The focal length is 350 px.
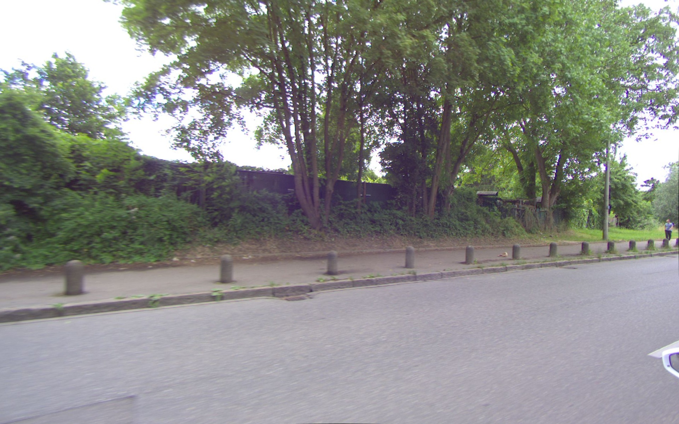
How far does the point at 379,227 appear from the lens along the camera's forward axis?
14.3m

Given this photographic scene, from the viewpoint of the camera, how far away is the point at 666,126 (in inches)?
962

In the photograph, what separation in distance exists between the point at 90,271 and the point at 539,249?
16119 mm

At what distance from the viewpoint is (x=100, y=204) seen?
897cm

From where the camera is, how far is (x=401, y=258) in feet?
36.2

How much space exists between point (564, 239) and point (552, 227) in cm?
480

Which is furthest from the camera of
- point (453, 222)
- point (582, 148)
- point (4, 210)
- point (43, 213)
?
point (582, 148)

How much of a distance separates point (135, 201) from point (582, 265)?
14123 millimetres

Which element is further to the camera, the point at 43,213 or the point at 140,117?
the point at 140,117

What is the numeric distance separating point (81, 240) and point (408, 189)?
12.8 metres

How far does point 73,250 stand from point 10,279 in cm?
211

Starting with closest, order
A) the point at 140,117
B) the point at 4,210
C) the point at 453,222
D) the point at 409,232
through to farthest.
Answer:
the point at 4,210
the point at 140,117
the point at 409,232
the point at 453,222

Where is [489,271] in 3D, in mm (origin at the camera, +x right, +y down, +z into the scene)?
(4200, 1562, 9899)

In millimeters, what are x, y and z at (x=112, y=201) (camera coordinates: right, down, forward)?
(-6021, -318, 9137)

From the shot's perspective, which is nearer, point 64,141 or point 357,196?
point 64,141

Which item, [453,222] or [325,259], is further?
[453,222]

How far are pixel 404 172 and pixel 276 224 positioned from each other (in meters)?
6.88

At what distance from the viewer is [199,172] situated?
37.9 feet

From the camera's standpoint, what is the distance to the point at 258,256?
10.1 meters

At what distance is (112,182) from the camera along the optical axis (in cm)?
985

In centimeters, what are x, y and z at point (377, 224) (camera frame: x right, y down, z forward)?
(140, 39, 1394)

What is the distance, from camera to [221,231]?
35.4 feet

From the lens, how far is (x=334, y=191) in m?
14.9
